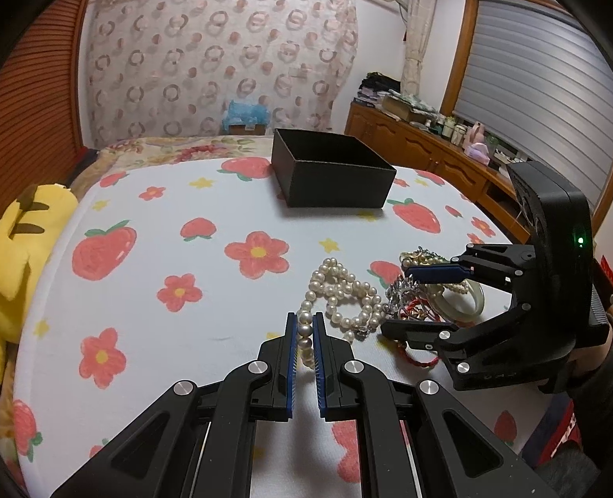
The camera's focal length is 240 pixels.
Input: Tell me the distance from the viewpoint to the black box. [millimeters]
Output: Roughly 249 millimeters
Input: whats closer to the camera pixel 174,123 or pixel 235,205
Output: Pixel 235,205
Input: is pixel 358,134 more distant from the lens than pixel 409,399
Output: Yep
Input: Find the strawberry cloth. Give the pixel, then the depth in millimeters.
Output: 188,268, 179 millimeters
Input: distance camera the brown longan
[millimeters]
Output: This image doesn't seem to have a brown longan in it.
